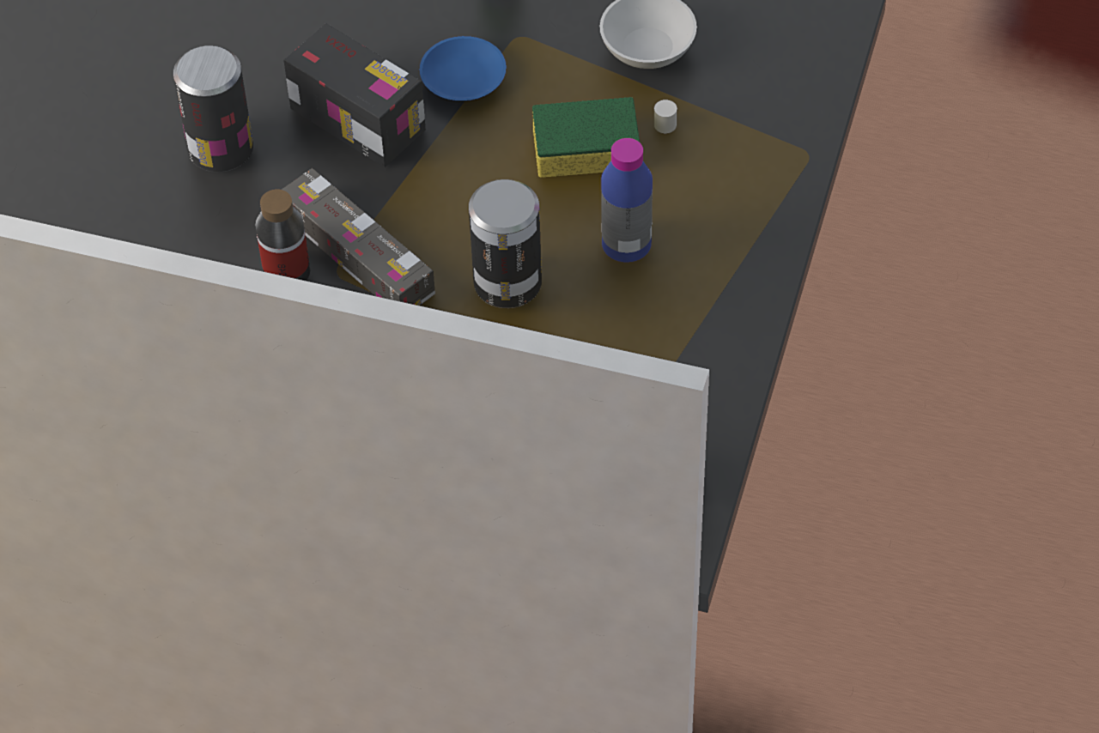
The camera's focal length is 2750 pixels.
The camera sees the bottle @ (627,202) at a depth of 2.61 metres.
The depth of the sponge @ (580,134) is 2.73 metres.
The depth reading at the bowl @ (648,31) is 2.86 metres.
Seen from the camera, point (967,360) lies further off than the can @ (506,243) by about 1.04 metres.
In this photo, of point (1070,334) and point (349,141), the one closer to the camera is point (349,141).
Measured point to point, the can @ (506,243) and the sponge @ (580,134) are 0.21 metres apart.
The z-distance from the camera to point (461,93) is 2.81 metres.
